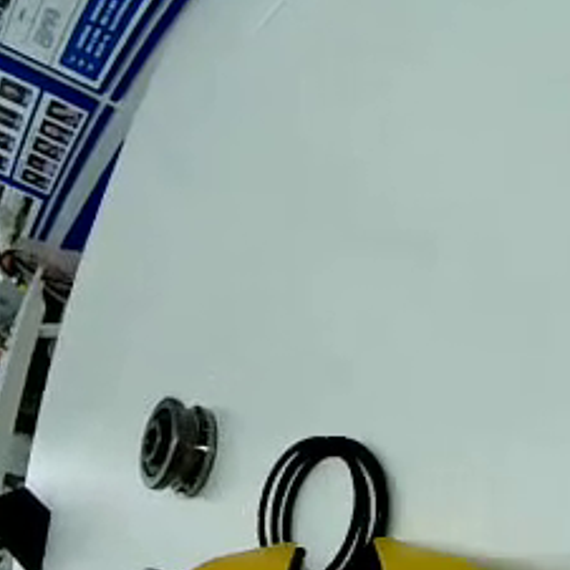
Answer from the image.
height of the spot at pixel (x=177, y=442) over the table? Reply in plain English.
Its height is 0.7 inches.
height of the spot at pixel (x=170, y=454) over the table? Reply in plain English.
It's 0.7 inches up.
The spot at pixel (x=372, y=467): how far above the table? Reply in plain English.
It's 0.0 inches up.
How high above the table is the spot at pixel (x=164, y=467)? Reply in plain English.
Its height is 0.7 inches.
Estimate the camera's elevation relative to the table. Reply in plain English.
The camera is at 3.9 inches.
